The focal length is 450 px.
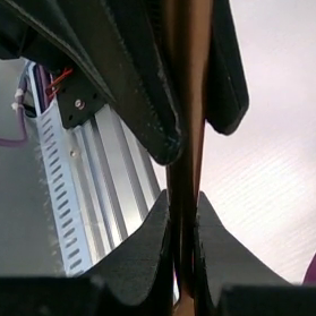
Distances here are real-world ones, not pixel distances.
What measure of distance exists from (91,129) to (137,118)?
40.5cm

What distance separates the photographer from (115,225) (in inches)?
16.41

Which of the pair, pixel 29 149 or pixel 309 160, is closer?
pixel 309 160

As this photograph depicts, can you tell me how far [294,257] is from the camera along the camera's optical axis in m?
0.300

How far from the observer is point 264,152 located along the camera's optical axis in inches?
13.15

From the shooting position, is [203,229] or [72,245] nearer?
[203,229]

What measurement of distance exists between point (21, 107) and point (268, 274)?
1.725 ft

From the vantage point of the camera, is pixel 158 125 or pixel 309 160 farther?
pixel 309 160

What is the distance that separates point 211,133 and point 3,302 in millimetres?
343

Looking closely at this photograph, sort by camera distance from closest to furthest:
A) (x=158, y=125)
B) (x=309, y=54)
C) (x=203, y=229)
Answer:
(x=158, y=125)
(x=203, y=229)
(x=309, y=54)

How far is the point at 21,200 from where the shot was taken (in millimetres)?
523

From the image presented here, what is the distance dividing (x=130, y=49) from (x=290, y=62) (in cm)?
29.8

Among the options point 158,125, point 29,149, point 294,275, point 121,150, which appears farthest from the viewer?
point 29,149

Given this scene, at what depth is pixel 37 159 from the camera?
524 mm

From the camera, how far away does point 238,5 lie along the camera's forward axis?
0.383 metres

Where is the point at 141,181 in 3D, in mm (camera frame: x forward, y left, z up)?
(412, 15, -22)

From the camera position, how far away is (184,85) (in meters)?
0.072

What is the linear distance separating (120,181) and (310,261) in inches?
7.87

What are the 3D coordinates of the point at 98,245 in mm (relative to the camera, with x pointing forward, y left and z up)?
(426, 56, -82)

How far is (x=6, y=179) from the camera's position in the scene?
557mm

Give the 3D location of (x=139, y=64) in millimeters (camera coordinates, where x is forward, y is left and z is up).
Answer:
(65, 3, 14)

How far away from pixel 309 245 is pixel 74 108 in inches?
11.66

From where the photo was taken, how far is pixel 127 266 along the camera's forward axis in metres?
0.086
